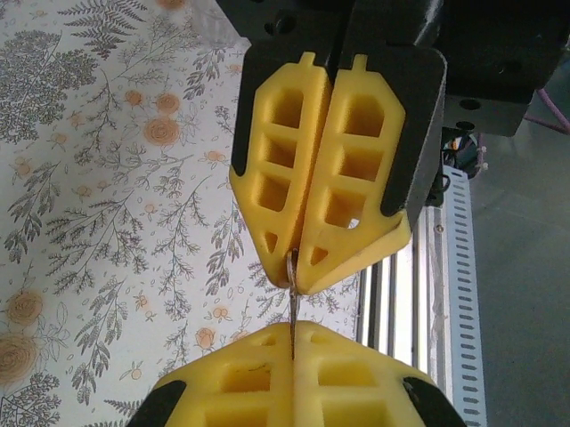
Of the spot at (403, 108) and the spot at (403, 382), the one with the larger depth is the spot at (403, 108).
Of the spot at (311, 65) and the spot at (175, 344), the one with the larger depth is the spot at (175, 344).
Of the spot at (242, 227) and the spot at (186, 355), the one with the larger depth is the spot at (242, 227).
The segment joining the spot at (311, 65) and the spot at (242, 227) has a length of 30.1 cm.
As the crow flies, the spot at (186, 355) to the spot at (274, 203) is 26.9 cm.
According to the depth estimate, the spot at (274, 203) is 10.9 cm from the camera.
